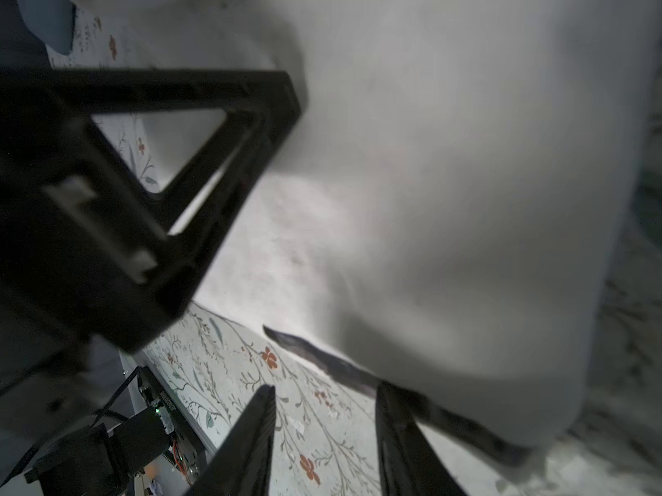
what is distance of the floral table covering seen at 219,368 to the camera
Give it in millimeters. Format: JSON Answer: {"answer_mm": 250}
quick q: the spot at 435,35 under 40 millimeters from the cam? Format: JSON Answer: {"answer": false}
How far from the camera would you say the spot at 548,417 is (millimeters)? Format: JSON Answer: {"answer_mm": 86}
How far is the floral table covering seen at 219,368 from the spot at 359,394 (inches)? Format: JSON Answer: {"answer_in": 6.4}
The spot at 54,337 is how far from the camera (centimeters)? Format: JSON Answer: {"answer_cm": 5.9}
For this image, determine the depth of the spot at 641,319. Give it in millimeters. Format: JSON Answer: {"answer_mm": 68}
